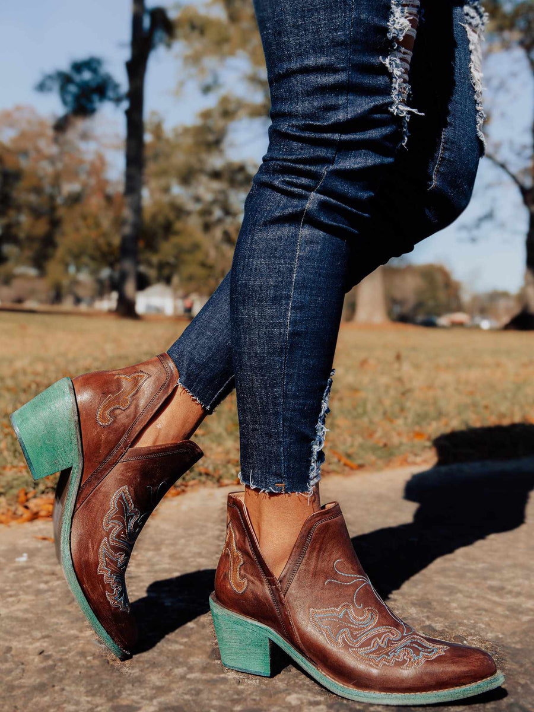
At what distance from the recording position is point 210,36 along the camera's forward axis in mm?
19125

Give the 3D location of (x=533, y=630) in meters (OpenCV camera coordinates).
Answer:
(0.52, 0.54, 1.34)

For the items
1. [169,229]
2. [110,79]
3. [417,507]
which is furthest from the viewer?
[169,229]

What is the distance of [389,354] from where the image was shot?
7.83 meters

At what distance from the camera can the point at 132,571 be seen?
164 cm

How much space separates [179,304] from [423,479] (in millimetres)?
65834

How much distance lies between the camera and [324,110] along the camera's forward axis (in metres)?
1.14

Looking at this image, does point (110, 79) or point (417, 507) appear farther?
point (110, 79)

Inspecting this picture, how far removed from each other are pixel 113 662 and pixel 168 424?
0.43 m

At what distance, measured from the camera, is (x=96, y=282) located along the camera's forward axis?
174ft

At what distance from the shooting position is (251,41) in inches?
780

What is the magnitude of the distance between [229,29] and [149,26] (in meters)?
3.85

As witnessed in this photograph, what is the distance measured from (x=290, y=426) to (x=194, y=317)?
0.40 meters

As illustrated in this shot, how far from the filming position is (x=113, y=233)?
34.7 metres

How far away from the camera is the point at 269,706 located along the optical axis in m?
1.06

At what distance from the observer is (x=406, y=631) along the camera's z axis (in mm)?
1149

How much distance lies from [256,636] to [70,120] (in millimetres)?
18567

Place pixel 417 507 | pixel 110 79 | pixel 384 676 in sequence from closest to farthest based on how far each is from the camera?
pixel 384 676, pixel 417 507, pixel 110 79

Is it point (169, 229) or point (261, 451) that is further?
point (169, 229)

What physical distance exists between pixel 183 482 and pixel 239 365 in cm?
138

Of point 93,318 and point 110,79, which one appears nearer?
point 93,318

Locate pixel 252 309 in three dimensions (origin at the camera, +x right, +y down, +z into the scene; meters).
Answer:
(-0.02, -0.08, 1.18)

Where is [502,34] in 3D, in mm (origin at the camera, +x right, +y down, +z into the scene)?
(6486, -8852, 18906)
